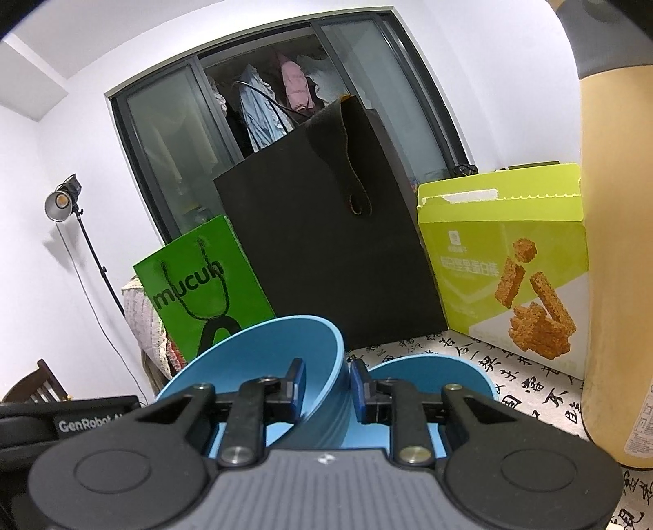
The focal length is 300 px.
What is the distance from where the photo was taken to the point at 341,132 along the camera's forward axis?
1.052 ft

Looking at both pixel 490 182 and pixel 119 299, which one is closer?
pixel 490 182

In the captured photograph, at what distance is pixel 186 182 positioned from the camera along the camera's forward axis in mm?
1791

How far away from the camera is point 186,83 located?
158.6 centimetres

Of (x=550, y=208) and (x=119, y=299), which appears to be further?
(x=119, y=299)

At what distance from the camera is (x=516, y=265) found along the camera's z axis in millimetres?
243

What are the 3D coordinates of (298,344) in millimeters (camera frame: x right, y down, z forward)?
(-20, 33, 200)

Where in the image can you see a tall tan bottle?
(616, 245)

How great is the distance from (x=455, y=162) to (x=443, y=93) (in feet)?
2.071

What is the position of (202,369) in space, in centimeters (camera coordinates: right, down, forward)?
(-9.3, 5.6, 20.7)

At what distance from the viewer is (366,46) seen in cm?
186.6

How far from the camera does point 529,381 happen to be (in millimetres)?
253

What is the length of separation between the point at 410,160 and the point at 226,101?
66.24 inches

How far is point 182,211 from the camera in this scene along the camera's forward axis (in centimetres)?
181.9

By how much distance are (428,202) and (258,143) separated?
2.492m

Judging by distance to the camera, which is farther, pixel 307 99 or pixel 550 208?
pixel 307 99

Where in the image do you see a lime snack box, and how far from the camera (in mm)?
(506, 265), 255 mm

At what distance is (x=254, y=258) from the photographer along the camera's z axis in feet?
1.521

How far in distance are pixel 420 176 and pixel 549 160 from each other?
1142 millimetres
